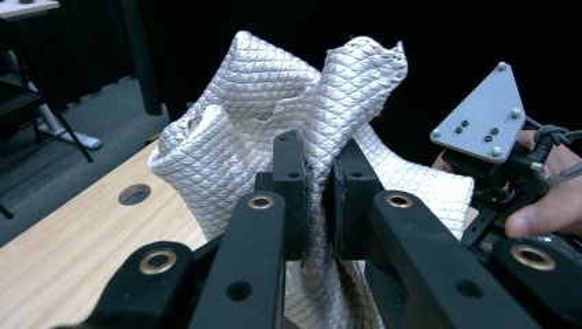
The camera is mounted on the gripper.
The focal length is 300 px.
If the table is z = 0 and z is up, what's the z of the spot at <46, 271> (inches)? approximately 0.0 in
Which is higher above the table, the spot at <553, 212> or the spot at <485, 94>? the spot at <485, 94>
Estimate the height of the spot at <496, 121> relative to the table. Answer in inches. approximately 8.5 in
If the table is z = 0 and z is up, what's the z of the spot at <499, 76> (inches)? approximately 9.2 in
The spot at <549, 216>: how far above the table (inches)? approximately 6.5 in
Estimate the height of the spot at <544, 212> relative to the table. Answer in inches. approximately 6.6 in
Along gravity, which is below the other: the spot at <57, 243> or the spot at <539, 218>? the spot at <57, 243>
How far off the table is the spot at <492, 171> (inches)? approximately 7.6 in
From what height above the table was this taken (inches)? approximately 12.5 in
